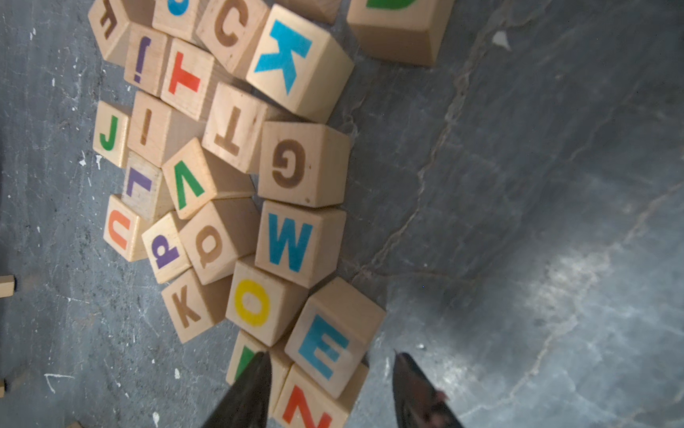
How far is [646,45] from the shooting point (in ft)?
0.283

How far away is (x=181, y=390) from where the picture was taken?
7.60 inches

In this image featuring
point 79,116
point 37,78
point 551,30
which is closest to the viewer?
point 551,30

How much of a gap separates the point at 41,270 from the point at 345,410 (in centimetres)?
34.7

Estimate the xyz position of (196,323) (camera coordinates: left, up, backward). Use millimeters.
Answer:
(75, -53, -136)

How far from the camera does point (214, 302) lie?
5.32 inches

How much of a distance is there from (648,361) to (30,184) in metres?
0.454

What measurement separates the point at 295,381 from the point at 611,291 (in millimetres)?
123

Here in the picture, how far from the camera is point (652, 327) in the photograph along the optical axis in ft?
0.302

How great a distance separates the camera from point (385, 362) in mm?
128

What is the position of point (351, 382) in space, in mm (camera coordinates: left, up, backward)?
(-4, -70, -119)

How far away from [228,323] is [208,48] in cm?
14.3

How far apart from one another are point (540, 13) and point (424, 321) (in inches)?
4.67

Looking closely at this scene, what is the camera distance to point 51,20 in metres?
0.218

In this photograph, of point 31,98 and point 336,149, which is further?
point 31,98

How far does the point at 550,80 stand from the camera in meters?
0.096

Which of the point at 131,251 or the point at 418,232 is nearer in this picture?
the point at 418,232

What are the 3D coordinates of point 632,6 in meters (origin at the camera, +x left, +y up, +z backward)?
(-0.093, 0.062, -0.087)

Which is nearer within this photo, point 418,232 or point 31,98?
point 418,232

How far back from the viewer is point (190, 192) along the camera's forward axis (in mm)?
129

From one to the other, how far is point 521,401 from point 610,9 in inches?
5.32

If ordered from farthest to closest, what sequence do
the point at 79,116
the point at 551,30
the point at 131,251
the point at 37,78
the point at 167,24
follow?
the point at 37,78 > the point at 79,116 > the point at 131,251 > the point at 167,24 > the point at 551,30

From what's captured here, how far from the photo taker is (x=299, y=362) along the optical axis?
11.3 cm
